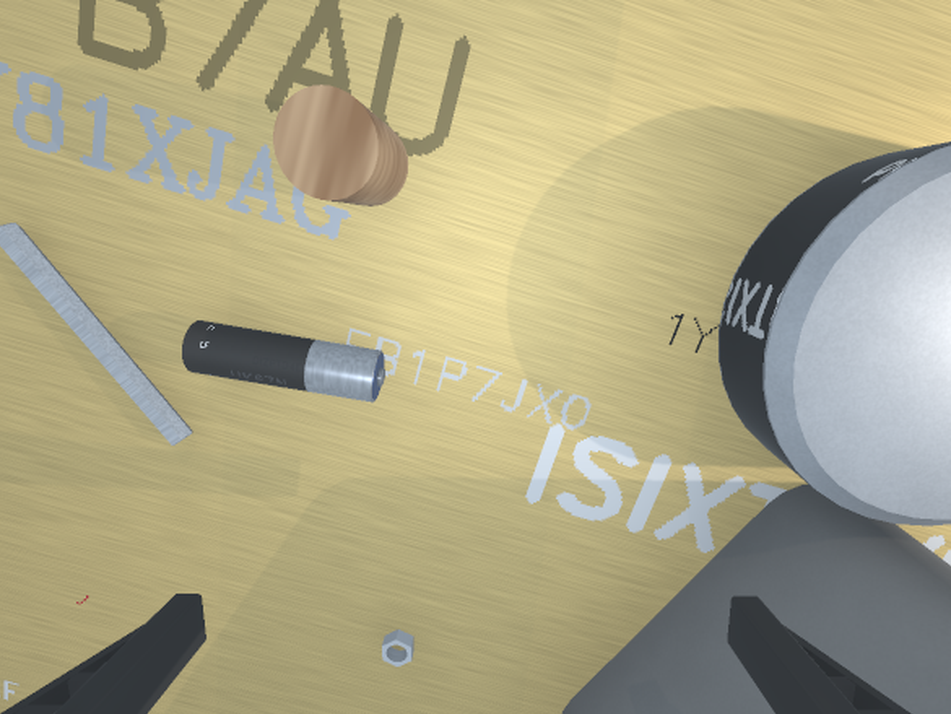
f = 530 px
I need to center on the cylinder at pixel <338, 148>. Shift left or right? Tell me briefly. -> The cylinder at pixel <338, 148>? left.
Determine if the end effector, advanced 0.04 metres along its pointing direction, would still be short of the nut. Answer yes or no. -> yes
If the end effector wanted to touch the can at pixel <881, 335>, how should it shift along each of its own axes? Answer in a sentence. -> Head 0.085 metres right, 0.054 metres up and 0.016 metres forward.
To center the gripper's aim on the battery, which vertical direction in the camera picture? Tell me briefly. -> Up, in the image.
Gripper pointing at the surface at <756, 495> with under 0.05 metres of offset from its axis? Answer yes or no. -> no
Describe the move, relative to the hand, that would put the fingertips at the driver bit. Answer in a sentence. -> The driver bit is 0.104 metres left, 0.052 metres up and 0.051 metres forward.
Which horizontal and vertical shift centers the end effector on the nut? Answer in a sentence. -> Move 0.026 metres left and 0.057 metres down to align with the nut.
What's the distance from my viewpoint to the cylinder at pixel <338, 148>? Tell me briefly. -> Estimated at 0.104 metres.
